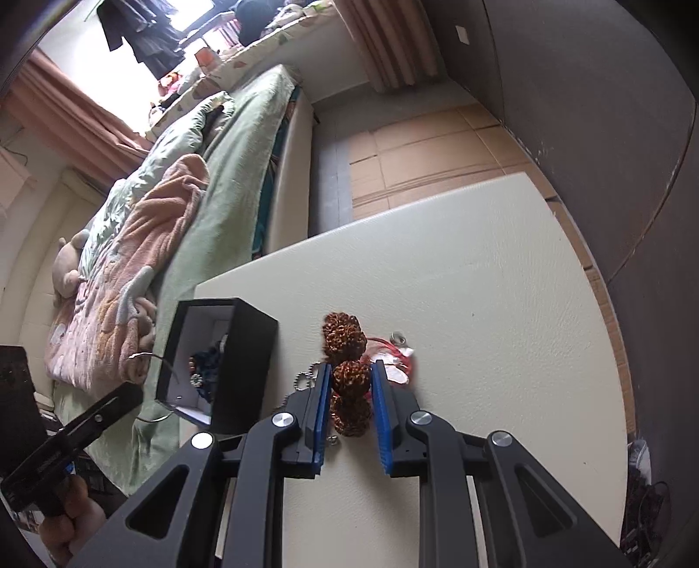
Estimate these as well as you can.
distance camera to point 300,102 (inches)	42
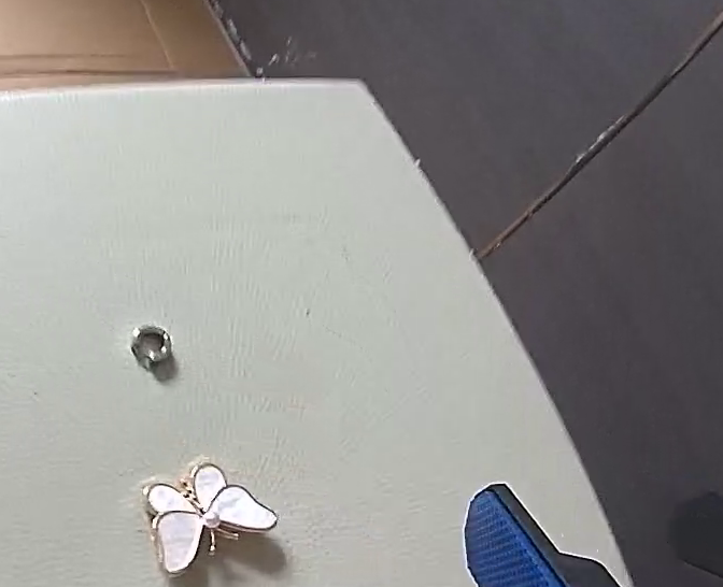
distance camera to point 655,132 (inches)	23
